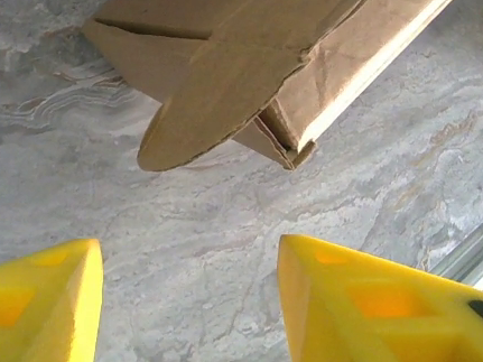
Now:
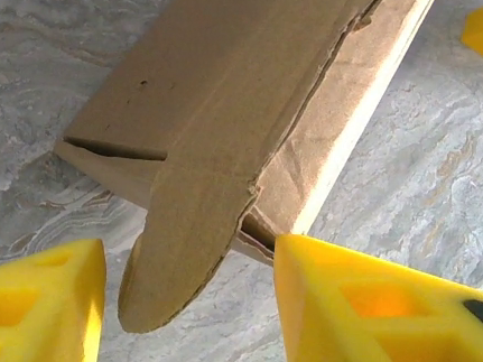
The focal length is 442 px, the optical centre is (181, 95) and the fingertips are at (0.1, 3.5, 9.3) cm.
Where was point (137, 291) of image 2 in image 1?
[161, 138]
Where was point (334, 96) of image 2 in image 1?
[374, 21]
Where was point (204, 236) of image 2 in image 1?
[244, 93]
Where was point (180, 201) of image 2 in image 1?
[222, 67]
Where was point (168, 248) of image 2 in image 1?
[201, 104]
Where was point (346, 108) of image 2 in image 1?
[383, 35]
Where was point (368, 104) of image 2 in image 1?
[401, 40]
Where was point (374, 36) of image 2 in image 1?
out of view
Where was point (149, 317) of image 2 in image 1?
[171, 157]
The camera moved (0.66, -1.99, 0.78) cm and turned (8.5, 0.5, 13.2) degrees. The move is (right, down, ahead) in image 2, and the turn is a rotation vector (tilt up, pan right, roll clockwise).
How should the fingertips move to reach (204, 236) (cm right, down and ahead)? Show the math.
Match in image 1: (244, 93)
Lens distortion: small
With the camera's turn undone = (244, 93) rotated by (-8.5, -0.5, -13.2) degrees = (246, 144)
Parallax in y = 144 - 236 = -92 px
Pixels from centre = 144 - 95 = 49 px
Depth = (focal length * move down - pixels from centre * move ahead) / parallax = (442 * (-1.99) - 49 * 0.78) / (-92) = (-879.58 - 38.22) / (-92) = -917.8 / (-92) = 10.0 cm
Right of the camera = (x - centre x) * depth / focal length = (204 - 181) * 10.0 / 442 = 0.5 cm
Down from the camera = (y - centre y) * depth / focal length = (236 - 95) * 10.0 / 442 = 3.2 cm
From the fingertips = (right, down, depth) - fingertips = (0.5, 3.2, 10.0) - (0.1, 3.5, 9.3) = (0.4, -0.3, 0.7) cm
Between the fingers? maybe
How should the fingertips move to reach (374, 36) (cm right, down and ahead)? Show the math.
Match in image 1: out of view, so can't triangulate
Estimated depth ~ 15.3 cm
Right of the camera = (x - centre x) * depth / focal length = (374 - 181) * 15.3 / 442 = 6.7 cm
Down from the camera = (y - centre y) * depth / focal length = (36 - 95) * 15.3 / 442 = -2.0 cm
From the fingertips = (right, down, depth) - fingertips = (6.7, -2.0, 15.3) - (0.1, 3.5, 9.3) = (6.6, -5.5, 6.0) cm
Between the fingers? no
